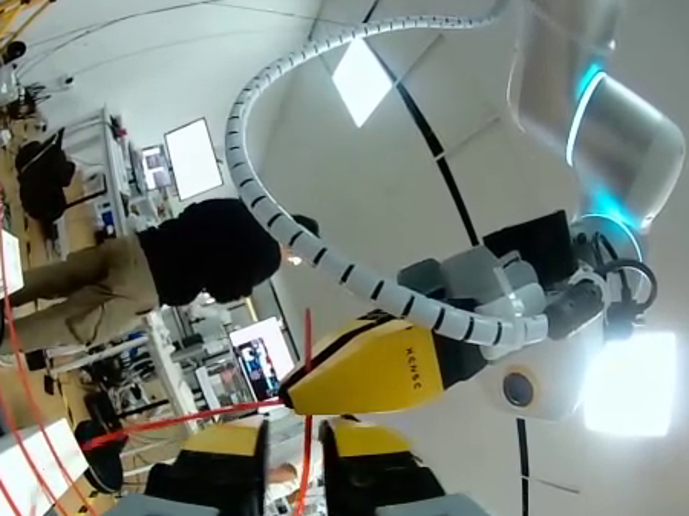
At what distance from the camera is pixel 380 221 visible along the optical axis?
2.814 metres

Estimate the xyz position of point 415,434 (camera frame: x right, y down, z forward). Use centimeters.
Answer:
(85.5, 191.9, 315.2)

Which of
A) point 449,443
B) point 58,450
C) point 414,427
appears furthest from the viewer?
point 414,427

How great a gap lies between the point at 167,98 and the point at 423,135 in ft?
7.938

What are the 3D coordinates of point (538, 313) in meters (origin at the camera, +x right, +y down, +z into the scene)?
(0.069, 0.018, 0.098)

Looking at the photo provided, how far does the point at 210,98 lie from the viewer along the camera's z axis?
292.4 centimetres

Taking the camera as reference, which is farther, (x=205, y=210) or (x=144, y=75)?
(x=144, y=75)

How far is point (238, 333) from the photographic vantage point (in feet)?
6.733

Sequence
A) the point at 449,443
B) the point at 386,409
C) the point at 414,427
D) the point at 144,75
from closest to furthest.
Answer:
1. the point at 386,409
2. the point at 144,75
3. the point at 449,443
4. the point at 414,427

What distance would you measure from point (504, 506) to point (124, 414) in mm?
3291

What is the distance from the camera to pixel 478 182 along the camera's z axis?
1778mm

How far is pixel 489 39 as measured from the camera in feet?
4.286

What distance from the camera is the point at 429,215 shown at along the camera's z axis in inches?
88.97

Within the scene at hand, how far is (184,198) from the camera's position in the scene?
214.4 centimetres

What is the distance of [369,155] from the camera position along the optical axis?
2.637 meters

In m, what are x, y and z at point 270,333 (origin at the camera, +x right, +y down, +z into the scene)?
(-0.495, 0.506, 2.094)

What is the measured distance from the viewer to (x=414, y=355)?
0.096 meters

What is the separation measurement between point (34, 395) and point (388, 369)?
1.848 meters

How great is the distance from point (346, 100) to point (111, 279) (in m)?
2.323

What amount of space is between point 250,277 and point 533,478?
8.109 ft

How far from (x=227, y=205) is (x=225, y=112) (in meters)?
2.753

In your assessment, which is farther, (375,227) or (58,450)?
(375,227)

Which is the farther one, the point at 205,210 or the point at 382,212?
the point at 382,212
